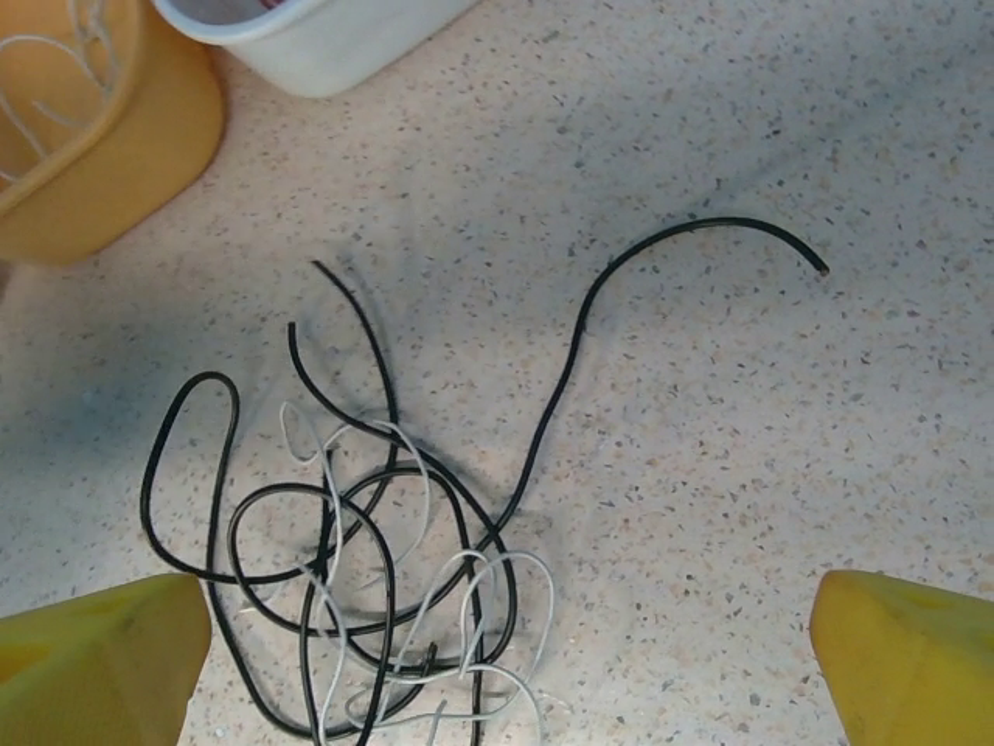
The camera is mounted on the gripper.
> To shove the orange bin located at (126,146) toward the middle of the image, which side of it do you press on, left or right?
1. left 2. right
1.
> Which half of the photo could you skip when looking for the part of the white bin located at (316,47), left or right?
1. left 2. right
2.
